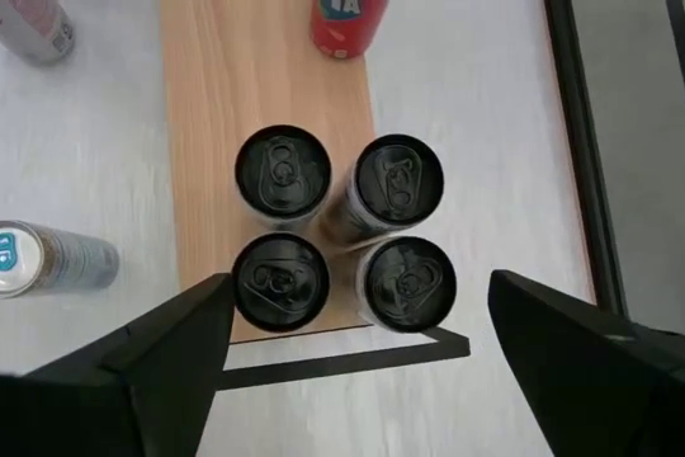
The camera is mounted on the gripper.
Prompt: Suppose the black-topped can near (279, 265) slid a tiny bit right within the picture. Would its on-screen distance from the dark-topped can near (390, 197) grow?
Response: No

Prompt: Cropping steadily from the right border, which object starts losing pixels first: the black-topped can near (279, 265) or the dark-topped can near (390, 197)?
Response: The dark-topped can

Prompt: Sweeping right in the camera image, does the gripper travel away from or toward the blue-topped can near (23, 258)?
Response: Away from

